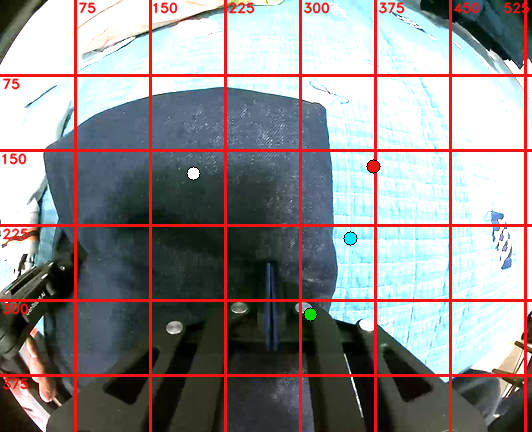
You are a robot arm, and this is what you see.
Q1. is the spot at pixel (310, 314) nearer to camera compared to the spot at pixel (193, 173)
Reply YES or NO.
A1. YES.

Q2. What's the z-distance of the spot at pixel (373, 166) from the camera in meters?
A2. 0.154 m.

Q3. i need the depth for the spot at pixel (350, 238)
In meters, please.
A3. 0.141 m.

